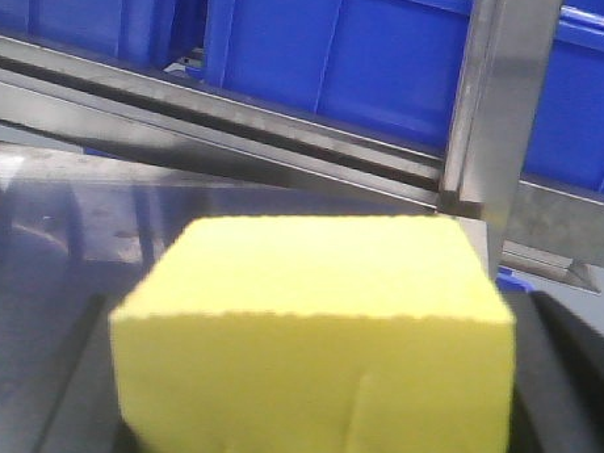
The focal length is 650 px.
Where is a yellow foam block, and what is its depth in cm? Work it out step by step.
Position in the image: (318, 352)
Endpoints: (113, 356), (514, 356)
Size in the image = 514 − 113 = 401 px
Physical size ≈ 4.9 cm
Depth = focal length × physical size / size in the image = 650 × 4.9 / 401 = 7.9 cm
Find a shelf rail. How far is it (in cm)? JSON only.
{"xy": [226, 137], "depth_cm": 63.1}
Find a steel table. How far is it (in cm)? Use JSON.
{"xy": [16, 247], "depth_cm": 47.6}
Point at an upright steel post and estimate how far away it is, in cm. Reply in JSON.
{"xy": [516, 37], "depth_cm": 52.4}
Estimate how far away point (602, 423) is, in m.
0.082
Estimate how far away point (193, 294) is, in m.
0.082
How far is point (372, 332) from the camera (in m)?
0.077
